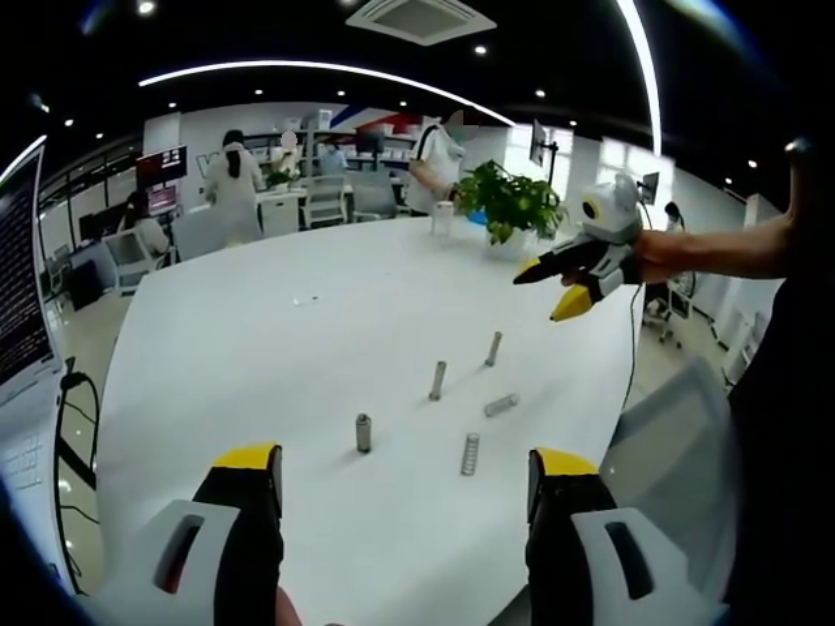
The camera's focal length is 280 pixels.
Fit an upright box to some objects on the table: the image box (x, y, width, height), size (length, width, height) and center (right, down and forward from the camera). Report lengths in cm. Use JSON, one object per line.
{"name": "metal cylinder", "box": [356, 413, 16, 41], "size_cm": [1.5, 0.9, 5.5], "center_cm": [-5.4, 12.6, 25.6]}

